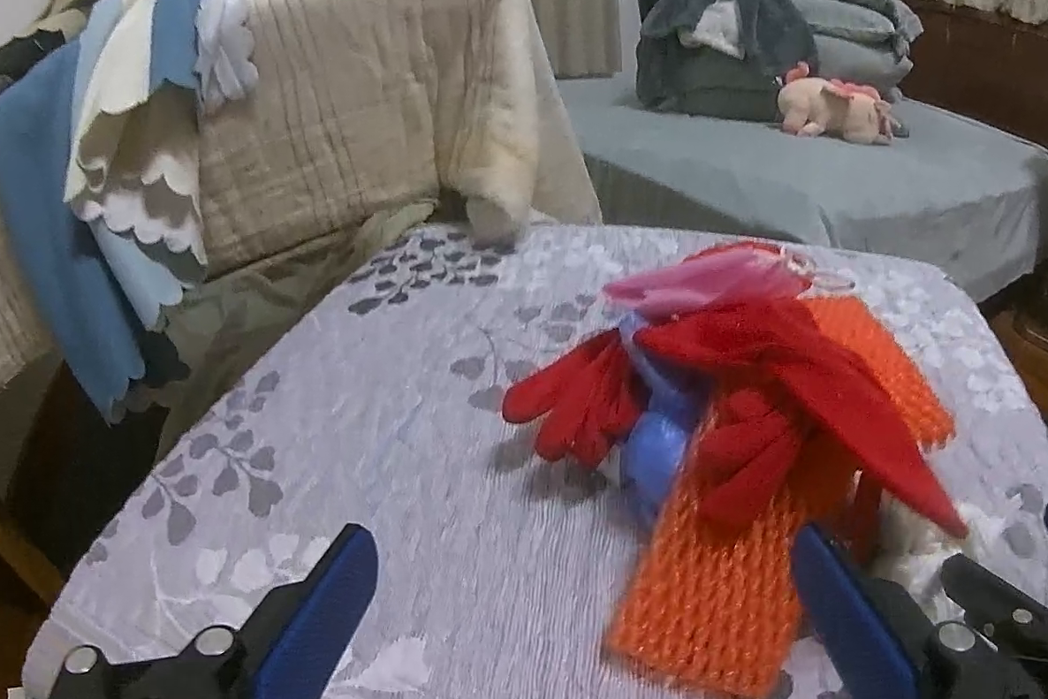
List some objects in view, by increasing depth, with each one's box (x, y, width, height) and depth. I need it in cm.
- red glove: [635, 300, 330, 236]; 20.1 cm
- pink cloth: [603, 242, 208, 81]; 24.4 cm
- red glove: [502, 330, 144, 137]; 24.6 cm
- pink plush toy: [778, 62, 115, 82]; 112.0 cm

